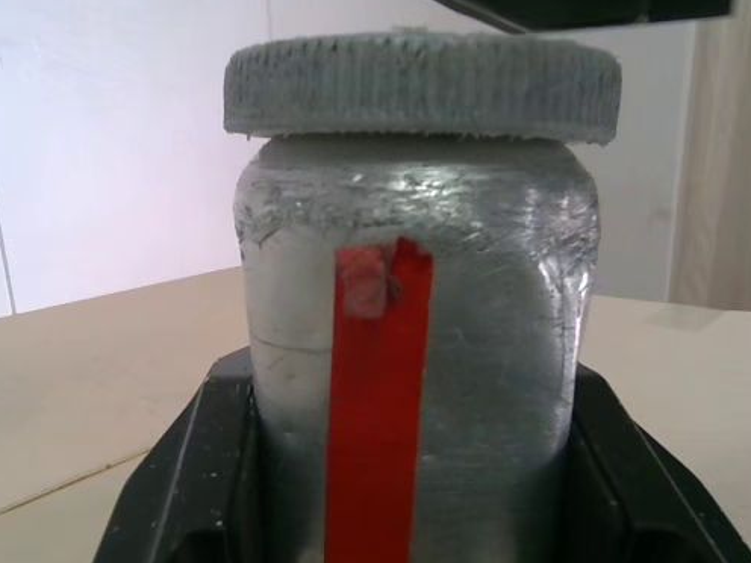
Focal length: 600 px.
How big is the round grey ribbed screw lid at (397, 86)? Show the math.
Actual span ≈ 4.2 cm
Opposite edges: (224, 83), (619, 90)
Apparent span = √((619 - 224)² + (90 - 83)²) = 395 px
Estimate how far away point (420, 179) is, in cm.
6.0
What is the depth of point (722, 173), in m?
0.967
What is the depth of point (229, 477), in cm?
6.2
